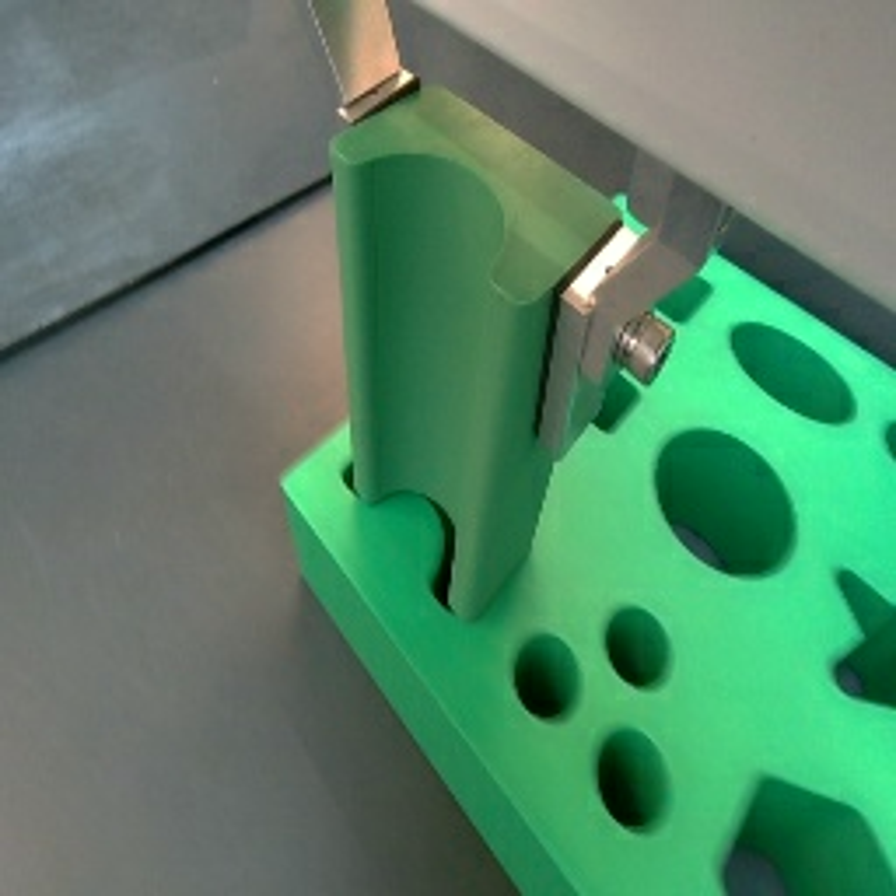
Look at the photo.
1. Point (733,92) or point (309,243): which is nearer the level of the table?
point (309,243)
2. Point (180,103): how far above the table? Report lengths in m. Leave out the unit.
0.050
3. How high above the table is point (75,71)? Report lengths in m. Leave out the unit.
0.070
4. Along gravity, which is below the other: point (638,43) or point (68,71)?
point (68,71)
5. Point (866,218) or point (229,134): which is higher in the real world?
point (866,218)
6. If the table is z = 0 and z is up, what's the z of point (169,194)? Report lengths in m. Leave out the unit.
0.024
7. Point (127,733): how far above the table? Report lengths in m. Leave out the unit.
0.000
